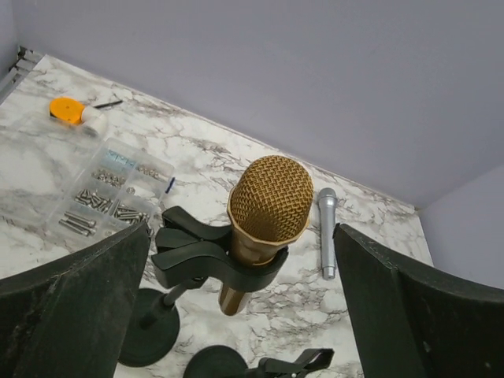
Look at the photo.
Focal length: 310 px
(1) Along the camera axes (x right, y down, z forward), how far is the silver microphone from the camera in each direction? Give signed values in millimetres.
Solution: (183, 19, 765)
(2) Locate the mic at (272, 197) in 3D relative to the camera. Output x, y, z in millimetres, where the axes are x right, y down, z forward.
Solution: (9, 2, 156)
